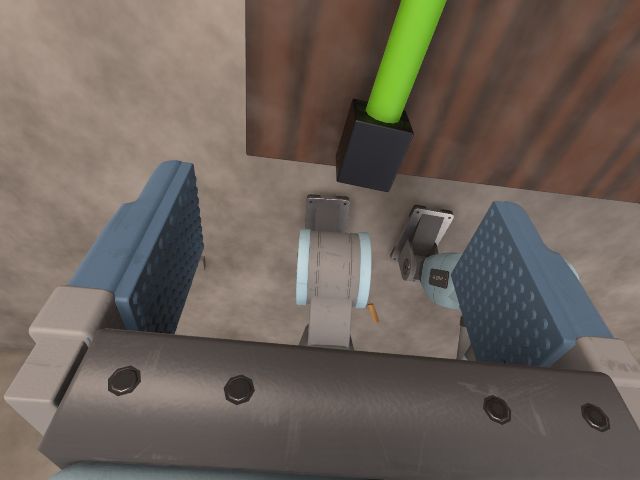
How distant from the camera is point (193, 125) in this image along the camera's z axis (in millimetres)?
940

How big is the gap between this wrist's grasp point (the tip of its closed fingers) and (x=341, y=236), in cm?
48.7

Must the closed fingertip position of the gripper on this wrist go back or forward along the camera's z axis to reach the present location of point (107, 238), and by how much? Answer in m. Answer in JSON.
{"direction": "back", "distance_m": 0.044}

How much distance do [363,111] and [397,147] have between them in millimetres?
41

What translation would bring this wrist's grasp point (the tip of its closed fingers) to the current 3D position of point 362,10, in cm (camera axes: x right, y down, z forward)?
(2.5, -16.7, 15.1)

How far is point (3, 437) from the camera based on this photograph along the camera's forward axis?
4.761 feet

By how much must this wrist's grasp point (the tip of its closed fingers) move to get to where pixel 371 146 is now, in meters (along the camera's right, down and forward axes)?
(0.036, -0.072, 0.178)

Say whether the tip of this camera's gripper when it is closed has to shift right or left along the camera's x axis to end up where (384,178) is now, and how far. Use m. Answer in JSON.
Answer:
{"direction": "right", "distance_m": 0.050}

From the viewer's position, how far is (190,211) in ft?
0.382

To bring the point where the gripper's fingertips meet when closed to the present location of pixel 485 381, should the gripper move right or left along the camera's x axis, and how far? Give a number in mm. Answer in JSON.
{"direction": "right", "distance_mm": 23}

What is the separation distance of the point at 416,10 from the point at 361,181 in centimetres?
13.3

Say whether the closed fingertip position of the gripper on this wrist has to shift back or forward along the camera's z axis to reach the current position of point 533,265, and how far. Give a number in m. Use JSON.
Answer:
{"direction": "back", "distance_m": 0.030}

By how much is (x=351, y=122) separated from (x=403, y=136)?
1.73 inches

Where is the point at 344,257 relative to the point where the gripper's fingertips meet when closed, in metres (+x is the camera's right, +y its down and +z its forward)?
(0.032, 0.032, 0.457)

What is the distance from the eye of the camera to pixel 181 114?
921mm

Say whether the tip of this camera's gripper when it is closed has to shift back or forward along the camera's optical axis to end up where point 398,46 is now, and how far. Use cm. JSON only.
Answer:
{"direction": "forward", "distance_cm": 13.7}

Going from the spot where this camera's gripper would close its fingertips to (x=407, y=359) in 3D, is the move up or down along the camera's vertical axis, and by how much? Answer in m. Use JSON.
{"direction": "down", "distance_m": 0.027}

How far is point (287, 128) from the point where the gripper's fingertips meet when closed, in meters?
0.241

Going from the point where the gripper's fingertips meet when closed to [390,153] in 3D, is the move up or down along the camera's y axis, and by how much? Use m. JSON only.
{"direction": "up", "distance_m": 0.067}

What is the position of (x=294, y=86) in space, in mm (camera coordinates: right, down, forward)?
(-22, -131, 322)
